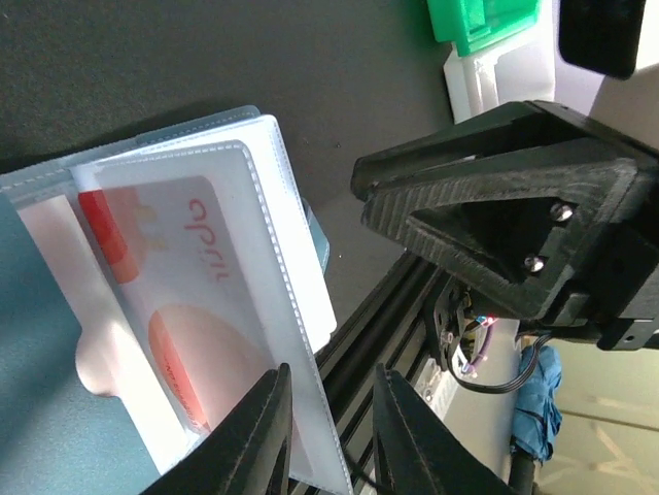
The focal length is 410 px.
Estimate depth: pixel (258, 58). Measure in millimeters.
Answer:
170
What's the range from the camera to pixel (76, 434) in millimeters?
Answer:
102
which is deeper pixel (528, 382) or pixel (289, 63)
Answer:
pixel (528, 382)
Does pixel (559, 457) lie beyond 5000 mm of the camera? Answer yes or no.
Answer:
No.
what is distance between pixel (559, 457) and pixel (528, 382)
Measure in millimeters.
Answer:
3079
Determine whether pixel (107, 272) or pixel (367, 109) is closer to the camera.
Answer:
pixel (107, 272)
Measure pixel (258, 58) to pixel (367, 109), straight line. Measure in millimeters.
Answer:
94
